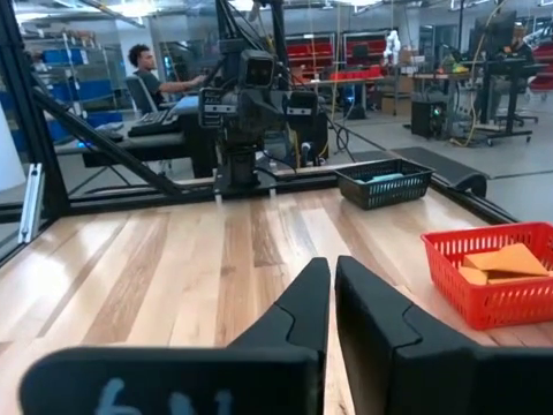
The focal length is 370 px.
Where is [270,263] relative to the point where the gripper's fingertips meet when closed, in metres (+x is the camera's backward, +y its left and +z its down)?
(-0.407, 0.024, 0.057)

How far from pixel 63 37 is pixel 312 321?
431.6 centimetres

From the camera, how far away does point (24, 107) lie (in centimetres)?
69.9

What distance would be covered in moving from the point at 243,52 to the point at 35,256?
0.454 m

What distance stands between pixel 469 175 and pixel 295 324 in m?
0.769

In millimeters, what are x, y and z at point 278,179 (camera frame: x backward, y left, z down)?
(-812, -5, -61)

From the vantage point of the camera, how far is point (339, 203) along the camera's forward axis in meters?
0.700

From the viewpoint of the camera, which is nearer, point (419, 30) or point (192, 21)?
point (192, 21)

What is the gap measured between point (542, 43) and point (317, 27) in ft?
8.413

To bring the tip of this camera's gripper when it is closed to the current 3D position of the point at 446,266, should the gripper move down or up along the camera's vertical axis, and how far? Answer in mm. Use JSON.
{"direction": "down", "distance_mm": 39}

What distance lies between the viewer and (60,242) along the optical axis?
2.118 feet

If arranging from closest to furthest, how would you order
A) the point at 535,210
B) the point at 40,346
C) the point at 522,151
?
the point at 40,346
the point at 535,210
the point at 522,151

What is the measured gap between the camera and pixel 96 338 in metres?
0.399

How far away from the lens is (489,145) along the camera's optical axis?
3964 millimetres

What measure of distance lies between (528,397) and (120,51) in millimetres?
4297

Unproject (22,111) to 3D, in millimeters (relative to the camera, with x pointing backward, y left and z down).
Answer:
(-700, 459, -174)

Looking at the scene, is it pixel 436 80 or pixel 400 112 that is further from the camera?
pixel 400 112

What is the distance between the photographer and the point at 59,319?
437 mm

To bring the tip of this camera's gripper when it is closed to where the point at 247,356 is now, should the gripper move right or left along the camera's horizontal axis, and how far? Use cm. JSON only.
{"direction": "left", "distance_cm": 1.9}

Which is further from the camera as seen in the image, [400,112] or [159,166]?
[400,112]

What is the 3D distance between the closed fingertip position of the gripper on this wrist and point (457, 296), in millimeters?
303

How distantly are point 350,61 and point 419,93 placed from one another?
0.848 metres

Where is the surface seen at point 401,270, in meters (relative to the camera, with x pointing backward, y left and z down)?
(-0.462, -0.156, 0.078)

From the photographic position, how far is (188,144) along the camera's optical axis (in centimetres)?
120.9

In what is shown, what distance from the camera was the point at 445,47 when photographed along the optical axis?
4006 millimetres

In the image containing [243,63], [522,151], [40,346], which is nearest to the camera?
[40,346]

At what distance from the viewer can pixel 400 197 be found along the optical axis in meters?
0.678
